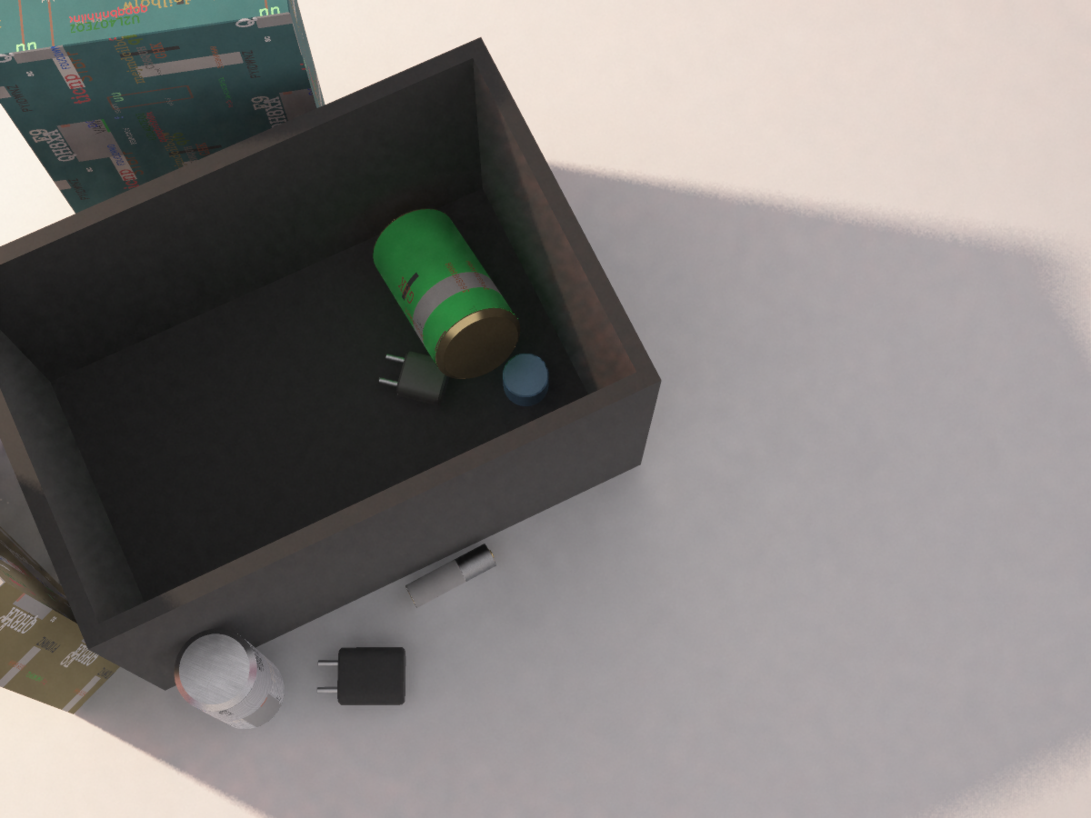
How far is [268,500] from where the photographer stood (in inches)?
49.87

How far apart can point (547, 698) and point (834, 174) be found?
461 mm

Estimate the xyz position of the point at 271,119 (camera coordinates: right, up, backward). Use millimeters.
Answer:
(-189, 200, -1192)

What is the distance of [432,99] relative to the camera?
115.2 centimetres

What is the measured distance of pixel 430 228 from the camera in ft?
4.11

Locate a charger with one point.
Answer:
(418,378)

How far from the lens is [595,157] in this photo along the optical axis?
134.4 centimetres

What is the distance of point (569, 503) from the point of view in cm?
127.0

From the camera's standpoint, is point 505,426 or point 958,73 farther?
point 958,73

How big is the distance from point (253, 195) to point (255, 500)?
236 millimetres

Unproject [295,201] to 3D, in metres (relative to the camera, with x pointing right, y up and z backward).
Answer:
(-0.174, 0.144, -1.199)

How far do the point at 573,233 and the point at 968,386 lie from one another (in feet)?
1.23

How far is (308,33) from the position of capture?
1.37 meters

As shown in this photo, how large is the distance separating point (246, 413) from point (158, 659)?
0.737 ft

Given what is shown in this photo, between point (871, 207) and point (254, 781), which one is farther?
point (871, 207)

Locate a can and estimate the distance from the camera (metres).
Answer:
[445,294], 1.211 metres

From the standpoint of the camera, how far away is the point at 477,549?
1.25 meters

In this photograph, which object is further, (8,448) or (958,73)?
(958,73)

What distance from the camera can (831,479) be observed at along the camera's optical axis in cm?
127.6
